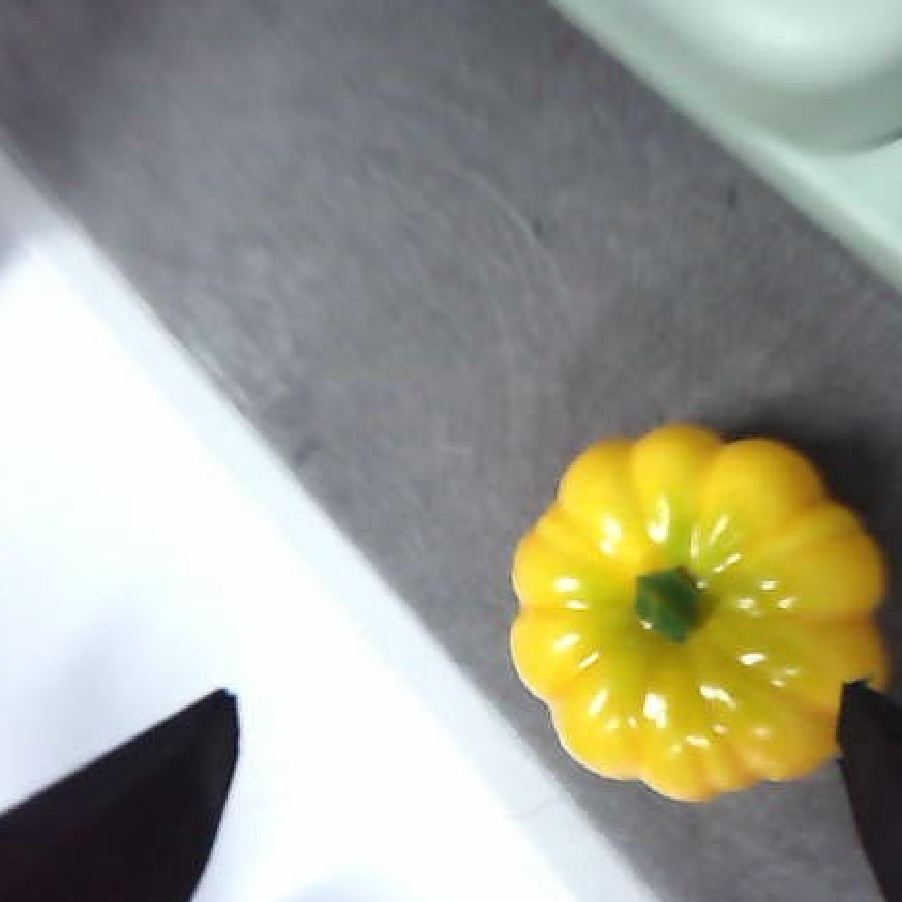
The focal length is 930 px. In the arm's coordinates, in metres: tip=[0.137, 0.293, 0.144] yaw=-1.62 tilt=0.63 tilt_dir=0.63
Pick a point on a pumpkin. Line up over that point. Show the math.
Pumpkin: at (698, 609)
Going straight down, the gripper lands at: (678, 678)
Gap right in the image: about 0.003 m
Gap up in the image: about 0.013 m
Image right, in the arm's axes = (cos(yaw), sin(yaw)) = (cos(-1.62), sin(-1.62)) = (-0.049, -0.999)
Image up, in the arm's axes = (-sin(yaw), cos(yaw)) = (0.999, -0.049)
Move = gap right * image right + gap up * image up = 0.003 * (-0.049, -0.999) + 0.013 * (0.999, -0.049) = (0.013, -0.004) m
Target = tip + move = (0.137, 0.293) + (0.013, -0.004) = (0.150, 0.289) m
Distance to move = sqrt(0.013^2 + (-0.004)^2) = 0.014 m
Lined up before the move (within 0.02 m)? 0.014 < 0.02, so yes
